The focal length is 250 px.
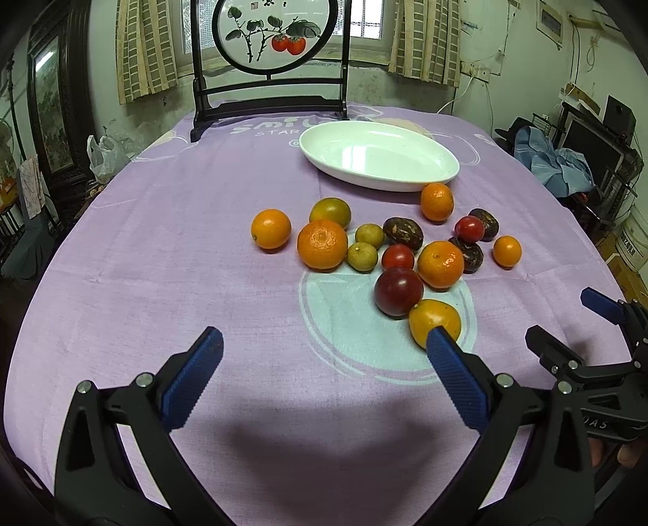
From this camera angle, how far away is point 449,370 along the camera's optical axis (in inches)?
3.29

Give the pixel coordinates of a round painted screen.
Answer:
[269, 36]

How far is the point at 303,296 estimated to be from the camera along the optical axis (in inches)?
7.95

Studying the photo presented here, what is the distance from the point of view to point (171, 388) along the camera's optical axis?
6.1cm

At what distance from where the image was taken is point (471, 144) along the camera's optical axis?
0.460 metres

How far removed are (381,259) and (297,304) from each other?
0.083 metres

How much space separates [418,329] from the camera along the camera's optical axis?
16.0 cm

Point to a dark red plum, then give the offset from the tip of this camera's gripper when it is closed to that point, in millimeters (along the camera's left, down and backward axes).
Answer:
(397, 290), offset (-54, -10, -42)

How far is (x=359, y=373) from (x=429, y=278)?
0.102m

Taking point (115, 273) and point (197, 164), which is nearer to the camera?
point (115, 273)

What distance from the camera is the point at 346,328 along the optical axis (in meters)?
0.182

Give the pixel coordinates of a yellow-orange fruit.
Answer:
(434, 321)

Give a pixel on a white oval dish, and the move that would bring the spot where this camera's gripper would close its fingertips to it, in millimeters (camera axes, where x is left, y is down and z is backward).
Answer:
(379,156), offset (-93, -202, -253)

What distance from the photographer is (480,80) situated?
861 millimetres

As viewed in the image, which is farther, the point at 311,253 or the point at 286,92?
the point at 286,92

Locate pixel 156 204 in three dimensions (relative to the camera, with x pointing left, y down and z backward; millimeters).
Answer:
(228, -71, -280)

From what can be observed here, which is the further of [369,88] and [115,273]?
[369,88]

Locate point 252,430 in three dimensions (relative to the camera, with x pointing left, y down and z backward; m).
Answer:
(0.046, 0.111, -0.126)

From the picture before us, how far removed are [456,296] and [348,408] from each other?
0.139 meters

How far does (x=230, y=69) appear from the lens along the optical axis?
847mm

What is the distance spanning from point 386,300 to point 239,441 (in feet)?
0.470
